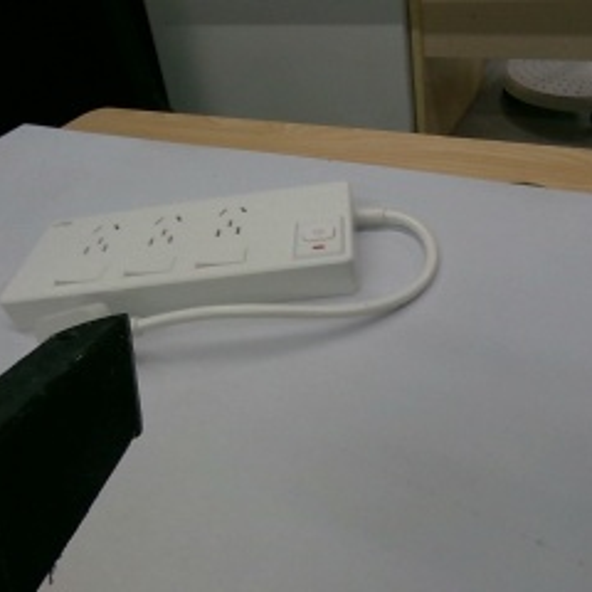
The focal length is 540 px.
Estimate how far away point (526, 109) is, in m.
1.780
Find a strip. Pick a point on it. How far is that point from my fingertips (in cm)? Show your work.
Where the fingertips would meet: at (379, 326), depth ≈ 11.2 cm
Strip: at (186, 252), depth ≈ 32.1 cm
Forward = object depth - fingertip depth = 32.1 - 11.2 = 20.9 cm
Right of the fingertips ≈ -9.9 cm
Down from the fingertips ≈ -3.2 cm
Total distance = √(forward² + right² + down²) = √(20.9² + (-9.9)² + (-3.2)²) = 23.3 cm
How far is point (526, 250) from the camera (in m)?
0.313
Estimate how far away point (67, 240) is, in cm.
35.4
